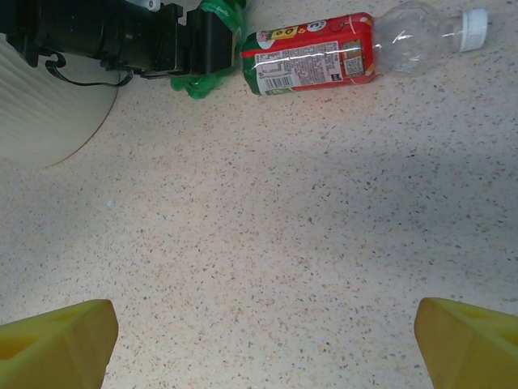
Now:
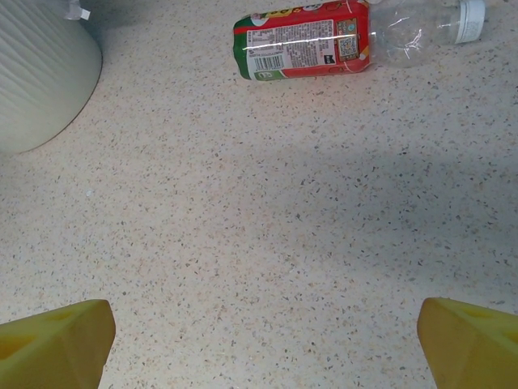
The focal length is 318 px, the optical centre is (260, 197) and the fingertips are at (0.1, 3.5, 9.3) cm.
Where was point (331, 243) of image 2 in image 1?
[343, 245]
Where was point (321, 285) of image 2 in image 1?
[334, 286]
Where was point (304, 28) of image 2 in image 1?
[310, 50]
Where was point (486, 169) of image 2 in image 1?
[495, 169]
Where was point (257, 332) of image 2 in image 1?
[273, 333]
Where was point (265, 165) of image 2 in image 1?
[276, 172]
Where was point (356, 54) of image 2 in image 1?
[362, 72]
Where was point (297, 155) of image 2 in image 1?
[307, 160]
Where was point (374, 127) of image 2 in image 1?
[382, 131]
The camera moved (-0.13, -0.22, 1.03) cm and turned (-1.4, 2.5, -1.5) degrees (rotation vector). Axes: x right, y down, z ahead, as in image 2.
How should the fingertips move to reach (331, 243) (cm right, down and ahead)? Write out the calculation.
Match in image 1: (343, 245)
Lens distortion: small
With the camera's turn undone = (343, 245) rotated by (1.4, -2.5, 1.5) degrees = (327, 239)
Disparity in x = 327 - 331 = -4 px, too small to triangulate
Estimated depth ≈ 25.4 cm
Right of the camera = (x - centre x) * depth / focal length = (331 - 260) * 25.4 / 318 = 5.7 cm
Down from the camera = (y - centre y) * depth / focal length = (243 - 197) * 25.4 / 318 = 3.7 cm
From the fingertips = (right, down, depth) - fingertips = (5.7, 3.7, 25.4) - (0.1, 3.5, 9.3) = (5.6, 0.2, 16.1) cm
If I closed now, would that point be between the fingertips? no
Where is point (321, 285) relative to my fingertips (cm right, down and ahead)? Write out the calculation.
Match in image 1: (334, 286)
Lens distortion: small
With the camera's turn undone = (334, 286) rotated by (1.4, -2.5, 1.5) degrees = (317, 279)
Disparity in y = 279 - 285 = -6 px, too small to triangulate
Estimated depth ≈ 24.4 cm
Right of the camera = (x - centre x) * depth / focal length = (321 - 260) * 24.4 / 318 = 4.7 cm
Down from the camera = (y - centre y) * depth / focal length = (285 - 197) * 24.4 / 318 = 6.8 cm
From the fingertips = (right, down, depth) - fingertips = (4.7, 6.8, 24.4) - (0.1, 3.5, 9.3) = (4.6, 3.3, 15.1) cm
If I closed now, would that point be between the fingertips? no
